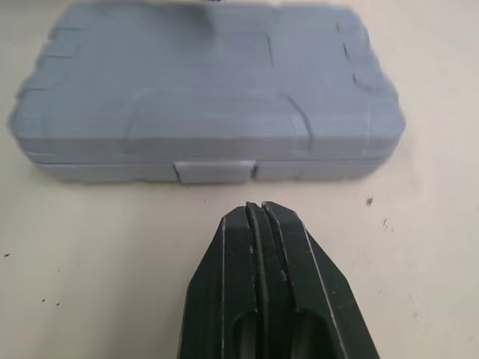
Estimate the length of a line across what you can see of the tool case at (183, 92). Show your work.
True size ≈ 18.2 cm
Opposite edges: (18, 94), (395, 91)
Size in pixels = √((395 − 18)² + (94 − 91)²) = 377 px
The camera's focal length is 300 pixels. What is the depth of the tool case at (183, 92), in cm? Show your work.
Distance from the camera = focal length × true size / size in pixels = 300 × 18.2 / 377 = 14.5 cm
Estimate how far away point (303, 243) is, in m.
0.068
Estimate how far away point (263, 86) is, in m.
0.142
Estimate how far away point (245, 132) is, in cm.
12.8
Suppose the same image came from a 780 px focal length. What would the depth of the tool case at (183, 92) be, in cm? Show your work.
Distance from the camera = focal length × true size / size in pixels = 780 × 18.2 / 377 = 37.7 cm
